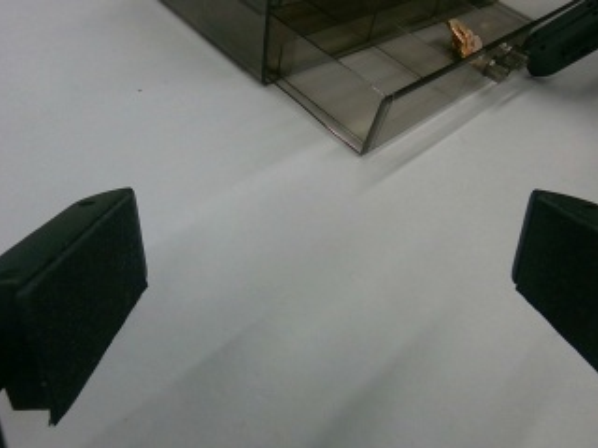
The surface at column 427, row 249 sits 6.2 in from the camera.
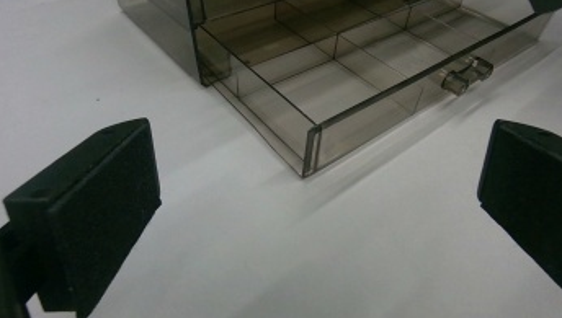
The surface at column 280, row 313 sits 4.9 in from the camera.
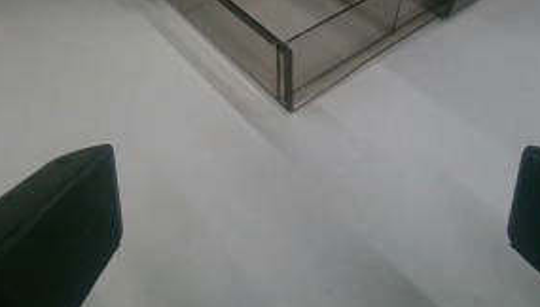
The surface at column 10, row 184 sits 5.4 in from the camera.
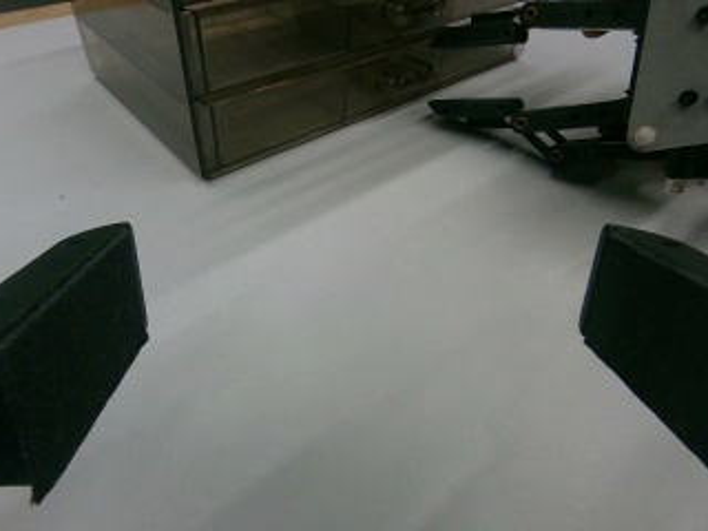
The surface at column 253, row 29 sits 7.2 in from the camera.
